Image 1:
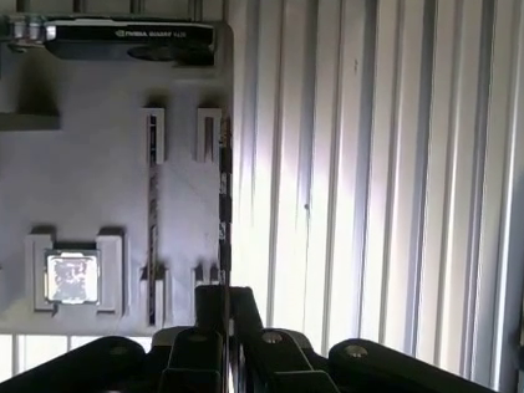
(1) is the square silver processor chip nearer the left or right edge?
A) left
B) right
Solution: A)
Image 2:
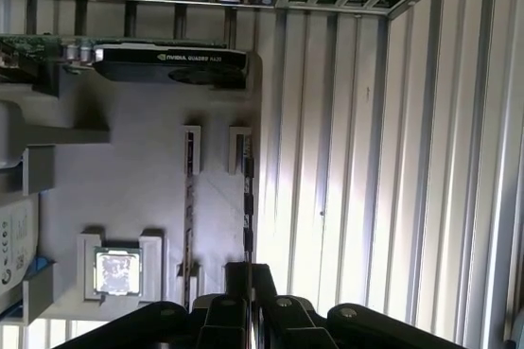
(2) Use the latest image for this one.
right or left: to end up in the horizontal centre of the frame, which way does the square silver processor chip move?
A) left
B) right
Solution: B)
